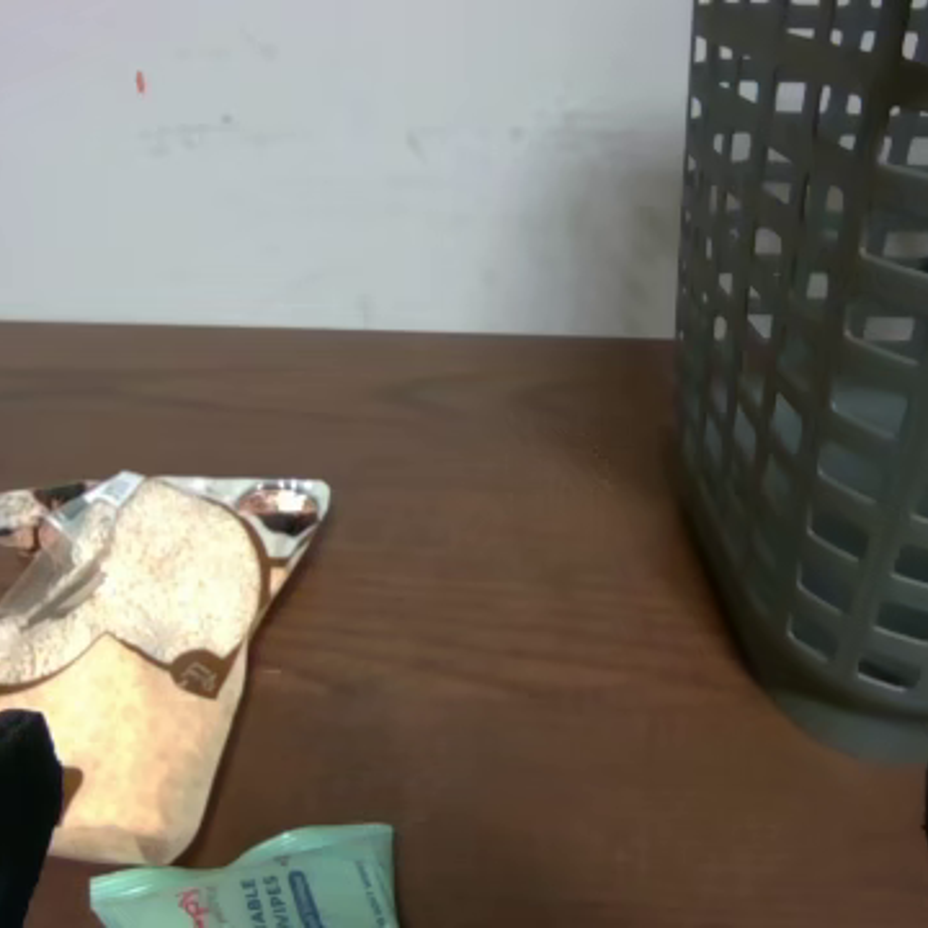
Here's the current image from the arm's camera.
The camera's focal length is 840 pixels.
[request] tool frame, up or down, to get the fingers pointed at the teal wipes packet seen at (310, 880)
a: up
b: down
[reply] b
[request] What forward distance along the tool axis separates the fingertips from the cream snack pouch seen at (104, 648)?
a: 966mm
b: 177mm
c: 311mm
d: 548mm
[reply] b
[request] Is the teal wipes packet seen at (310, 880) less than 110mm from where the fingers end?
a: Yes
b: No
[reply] b
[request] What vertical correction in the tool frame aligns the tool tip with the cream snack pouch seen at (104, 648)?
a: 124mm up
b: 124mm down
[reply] b
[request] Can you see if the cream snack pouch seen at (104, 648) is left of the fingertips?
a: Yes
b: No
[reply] a
